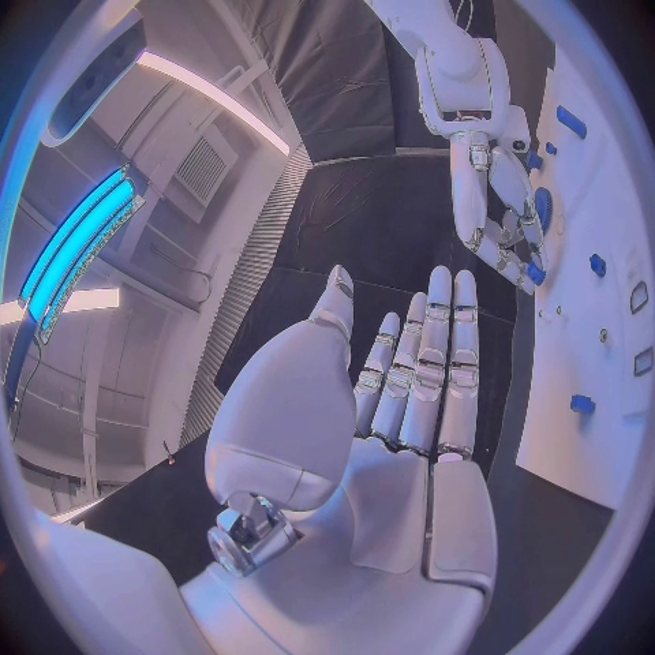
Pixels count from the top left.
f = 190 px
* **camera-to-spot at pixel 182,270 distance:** 1.6 metres.
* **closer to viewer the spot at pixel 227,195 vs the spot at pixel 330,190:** The spot at pixel 330,190.
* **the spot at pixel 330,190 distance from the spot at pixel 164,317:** 1.9 metres.
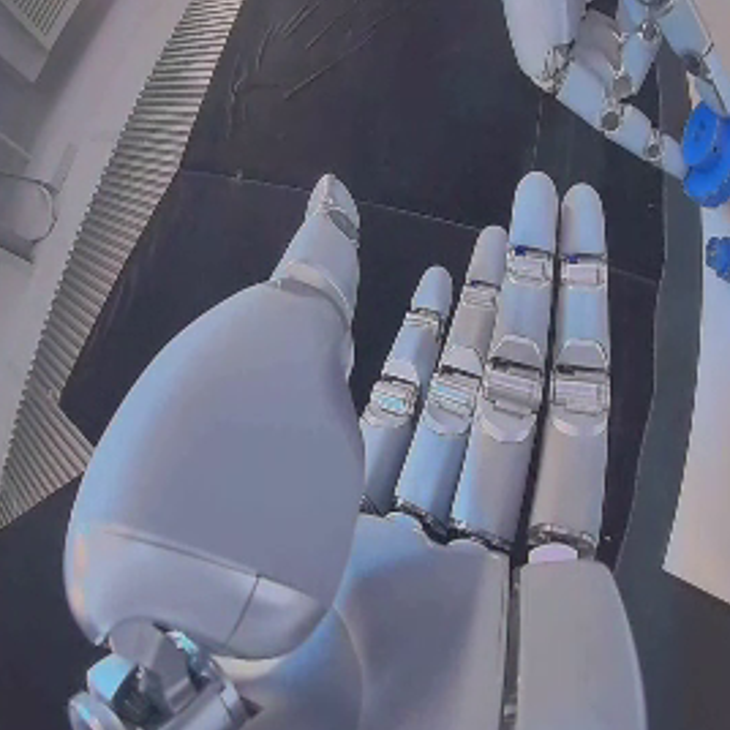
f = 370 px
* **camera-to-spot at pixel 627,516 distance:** 0.5 metres.
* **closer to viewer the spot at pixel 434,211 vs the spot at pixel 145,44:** The spot at pixel 434,211.
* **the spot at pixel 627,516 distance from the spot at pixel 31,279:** 2.0 metres.
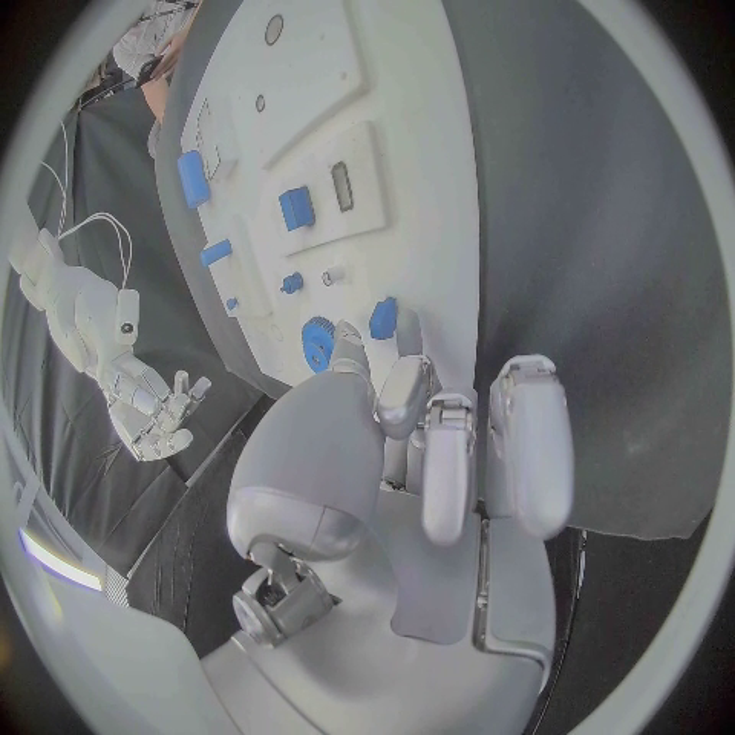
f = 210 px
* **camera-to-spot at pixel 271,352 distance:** 0.3 metres.
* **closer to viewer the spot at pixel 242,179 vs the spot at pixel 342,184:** The spot at pixel 342,184.
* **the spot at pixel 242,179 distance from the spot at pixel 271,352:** 0.2 metres.
